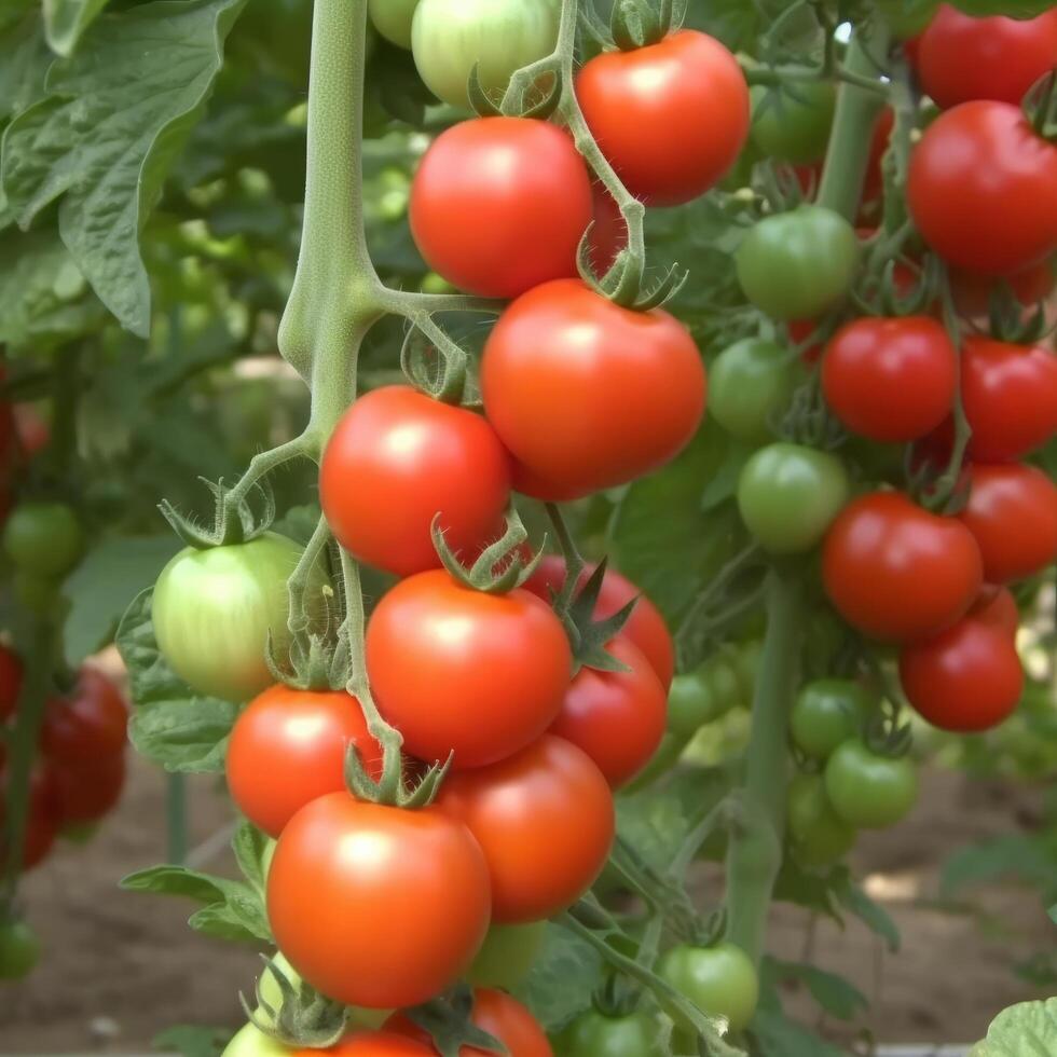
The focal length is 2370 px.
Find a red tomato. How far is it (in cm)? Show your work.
Position in the image: (589, 389)
Edges: (481, 368), (703, 411)
Apparent size = sqrt((703 - 481)^2 + (411 - 368)^2) = 226 px
Actual size: about 6.2 cm
Distance = focal length * actual size / apparent size = 2370 * 6.2 / 226 = 65.0 cm
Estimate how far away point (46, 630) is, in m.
1.381
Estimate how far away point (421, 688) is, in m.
0.639
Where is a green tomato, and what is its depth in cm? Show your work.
Position in the image: (228, 614)
Edges: (180, 676), (286, 538)
Apparent size = sqrt((286 - 180)^2 + (676 - 538)^2) = 174 px
Actual size: about 5.0 cm
Distance = focal length * actual size / apparent size = 2370 * 5.0 / 174 = 68.1 cm
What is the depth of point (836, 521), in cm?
97.1
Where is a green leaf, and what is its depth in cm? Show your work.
Position in the image: (168, 702)
Edges: (125, 612), (205, 769)
Apparent size = sqrt((205 - 125)^2 + (769 - 612)^2) = 176 px
Actual size: about 6.0 cm
Distance = focal length * actual size / apparent size = 2370 * 6.0 / 176 = 80.8 cm
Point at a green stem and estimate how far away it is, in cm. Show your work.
Position in the image: (765, 773)
Edges: (745, 951), (787, 573)
Apparent size = sqrt((787 - 745)^2 + (951 - 573)^2) = 380 px
Actual size: about 16.5 cm
Distance = focal length * actual size / apparent size = 2370 * 16.5 / 380 = 102.9 cm
